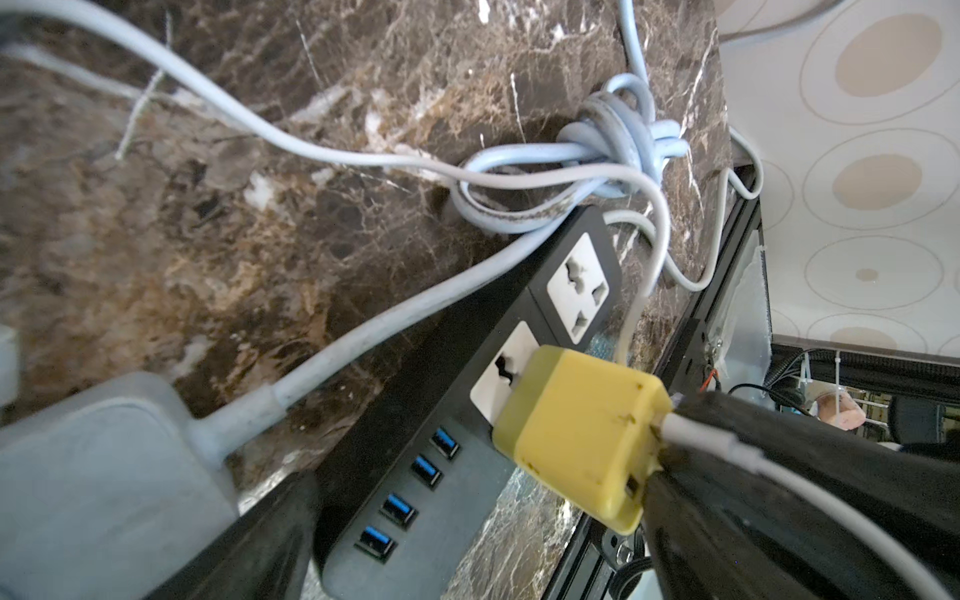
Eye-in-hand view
> Sideways move to line up with the black power strip, please.
Left: 0.018 meters
> Sideways move to line up with the yellow charger, please.
Right: 0.030 meters
> Give the depth of the black power strip relative to the camera.
0.102 meters
> From this vantage point, how far off is the yellow charger?
0.105 meters
